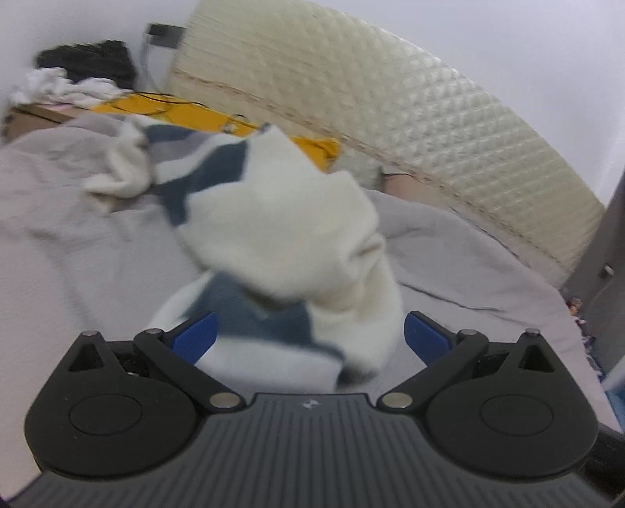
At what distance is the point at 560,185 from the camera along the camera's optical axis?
0.824m

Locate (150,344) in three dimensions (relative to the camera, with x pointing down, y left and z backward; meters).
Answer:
(0.032, 0.052, -0.081)

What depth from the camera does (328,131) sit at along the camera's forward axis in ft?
2.822

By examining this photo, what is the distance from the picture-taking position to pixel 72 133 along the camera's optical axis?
16.77 inches

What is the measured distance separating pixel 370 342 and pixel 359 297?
0.206 feet

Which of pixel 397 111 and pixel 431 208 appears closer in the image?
pixel 431 208

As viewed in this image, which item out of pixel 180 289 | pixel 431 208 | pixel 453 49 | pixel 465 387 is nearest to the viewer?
pixel 465 387

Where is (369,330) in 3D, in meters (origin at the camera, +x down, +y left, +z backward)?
(0.089, -0.061, -0.298)

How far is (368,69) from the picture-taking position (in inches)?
30.17

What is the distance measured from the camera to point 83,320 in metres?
0.227

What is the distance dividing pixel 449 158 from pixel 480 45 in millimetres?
459

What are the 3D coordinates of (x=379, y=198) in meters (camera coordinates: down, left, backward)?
(-0.106, -0.149, -0.636)

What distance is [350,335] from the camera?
289 millimetres

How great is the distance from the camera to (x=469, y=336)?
8.8cm

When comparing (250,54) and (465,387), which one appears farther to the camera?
(250,54)

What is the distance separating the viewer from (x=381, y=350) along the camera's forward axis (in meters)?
0.282

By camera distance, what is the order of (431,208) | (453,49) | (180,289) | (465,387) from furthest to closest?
(453,49) > (431,208) > (180,289) > (465,387)

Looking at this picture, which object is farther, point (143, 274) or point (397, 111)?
point (397, 111)

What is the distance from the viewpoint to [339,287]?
31.6 cm

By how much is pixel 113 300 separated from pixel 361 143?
80.2cm

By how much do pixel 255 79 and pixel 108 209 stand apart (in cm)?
65.6

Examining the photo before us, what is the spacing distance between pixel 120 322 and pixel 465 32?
1181 millimetres

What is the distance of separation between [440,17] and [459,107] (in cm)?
34.3
